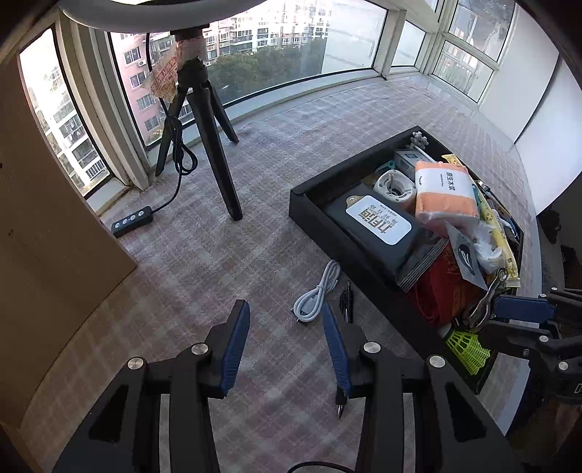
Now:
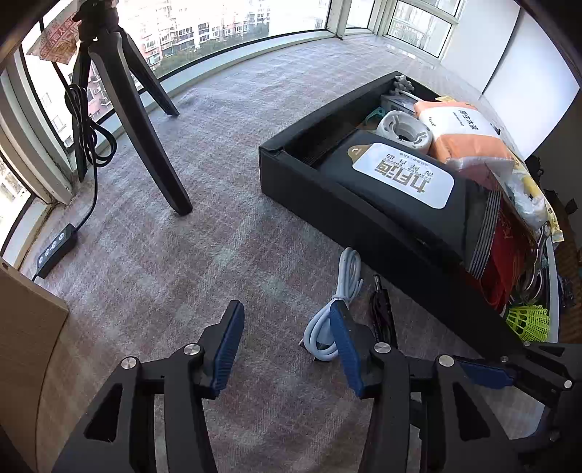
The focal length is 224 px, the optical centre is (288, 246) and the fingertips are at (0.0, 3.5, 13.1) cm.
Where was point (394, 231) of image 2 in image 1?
[359, 255]
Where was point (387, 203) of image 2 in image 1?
[359, 237]
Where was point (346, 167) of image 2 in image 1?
[341, 210]
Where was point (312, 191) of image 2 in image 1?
[316, 223]
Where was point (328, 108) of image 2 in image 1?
[343, 166]
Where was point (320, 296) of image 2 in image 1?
[310, 286]
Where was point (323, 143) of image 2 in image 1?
[333, 190]
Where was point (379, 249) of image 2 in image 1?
[352, 265]
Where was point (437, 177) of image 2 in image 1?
[399, 224]
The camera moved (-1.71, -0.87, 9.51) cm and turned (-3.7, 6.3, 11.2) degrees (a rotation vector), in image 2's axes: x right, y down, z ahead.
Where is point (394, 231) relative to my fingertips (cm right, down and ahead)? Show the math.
In image 1: (359, 255)
Lens distortion: too large to triangulate
Depth ≈ 11.4 cm
Right of the camera ≈ 5.9 cm
Down from the camera ≈ -0.9 cm
Offset = (right, down, depth) - fingertips = (5.9, -0.9, 11.4) - (0.0, 3.5, 13.1) = (5.9, -4.4, -1.7) cm
Between the fingers? no
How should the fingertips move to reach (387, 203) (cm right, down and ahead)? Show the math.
In image 1: (359, 237)
Lens distortion: too large to triangulate
Depth ≈ 11.9 cm
Right of the camera ≈ 5.7 cm
Down from the camera ≈ -2.5 cm
Offset = (right, down, depth) - fingertips = (5.7, -2.5, 11.9) - (0.0, 3.5, 13.1) = (5.7, -6.0, -1.2) cm
Between the fingers? no
